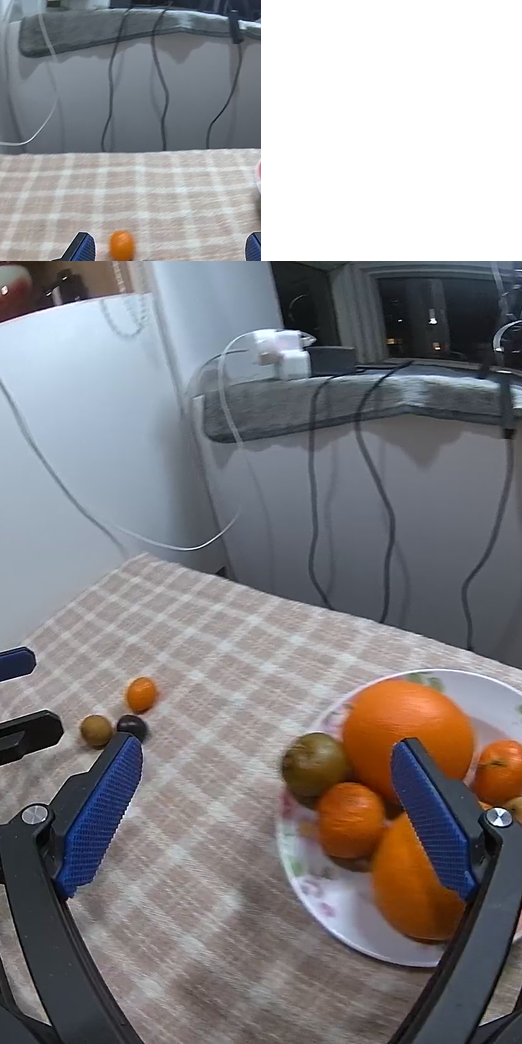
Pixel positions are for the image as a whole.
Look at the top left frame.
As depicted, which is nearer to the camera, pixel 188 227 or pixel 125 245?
pixel 125 245

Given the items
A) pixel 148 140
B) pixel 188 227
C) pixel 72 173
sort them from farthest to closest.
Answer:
pixel 148 140 > pixel 72 173 > pixel 188 227

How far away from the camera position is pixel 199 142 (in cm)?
56.1

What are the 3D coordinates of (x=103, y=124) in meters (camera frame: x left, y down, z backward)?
(0.059, -0.015, -0.531)

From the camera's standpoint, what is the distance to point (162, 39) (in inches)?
17.51

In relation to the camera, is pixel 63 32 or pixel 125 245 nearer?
pixel 125 245

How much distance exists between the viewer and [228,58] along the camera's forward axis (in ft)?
1.516

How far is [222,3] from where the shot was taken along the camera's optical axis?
17.16 inches

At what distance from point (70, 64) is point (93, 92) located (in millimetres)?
77

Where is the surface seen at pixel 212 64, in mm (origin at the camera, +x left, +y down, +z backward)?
(-162, -141, -469)

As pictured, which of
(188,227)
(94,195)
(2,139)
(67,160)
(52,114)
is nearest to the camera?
(188,227)

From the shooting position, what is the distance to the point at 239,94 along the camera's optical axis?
1.646 ft

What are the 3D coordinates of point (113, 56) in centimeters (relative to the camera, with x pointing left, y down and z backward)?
(3.7, -14.5, -45.9)

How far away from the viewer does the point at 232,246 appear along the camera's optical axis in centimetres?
20.4

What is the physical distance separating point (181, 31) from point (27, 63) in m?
0.304

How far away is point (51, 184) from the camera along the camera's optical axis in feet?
0.957

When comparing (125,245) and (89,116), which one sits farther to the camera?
(89,116)

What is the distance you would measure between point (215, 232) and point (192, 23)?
368mm

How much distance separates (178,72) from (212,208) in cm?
30.7

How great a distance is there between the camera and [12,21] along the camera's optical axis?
43.8cm

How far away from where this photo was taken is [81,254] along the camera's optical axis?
97mm

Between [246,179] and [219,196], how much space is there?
0.186 feet

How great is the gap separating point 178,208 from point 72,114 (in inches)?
13.35
